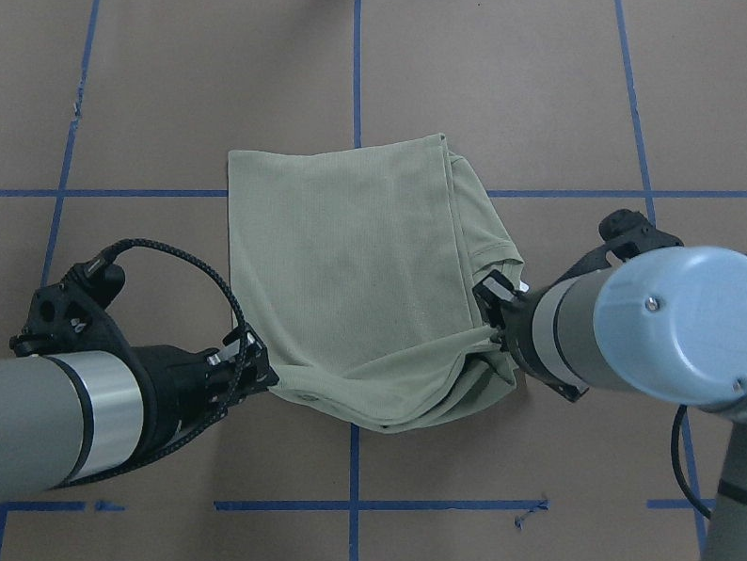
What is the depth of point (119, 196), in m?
0.893
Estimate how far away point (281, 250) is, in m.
0.859
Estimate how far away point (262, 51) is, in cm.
98.1
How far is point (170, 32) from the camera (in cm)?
98.9
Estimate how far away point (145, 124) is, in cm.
93.5
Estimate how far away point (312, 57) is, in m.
0.979
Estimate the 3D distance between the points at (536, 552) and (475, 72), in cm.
65.7
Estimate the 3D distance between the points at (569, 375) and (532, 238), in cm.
48.3
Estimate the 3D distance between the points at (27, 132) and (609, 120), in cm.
82.6
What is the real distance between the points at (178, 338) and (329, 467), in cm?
24.8
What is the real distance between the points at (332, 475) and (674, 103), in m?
0.705
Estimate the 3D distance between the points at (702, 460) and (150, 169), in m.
0.798
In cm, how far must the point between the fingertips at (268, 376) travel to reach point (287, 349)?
21.9
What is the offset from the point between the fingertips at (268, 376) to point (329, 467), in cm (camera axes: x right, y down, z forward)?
4.2, 13.5, 18.6
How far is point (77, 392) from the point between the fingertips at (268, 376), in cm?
23.7
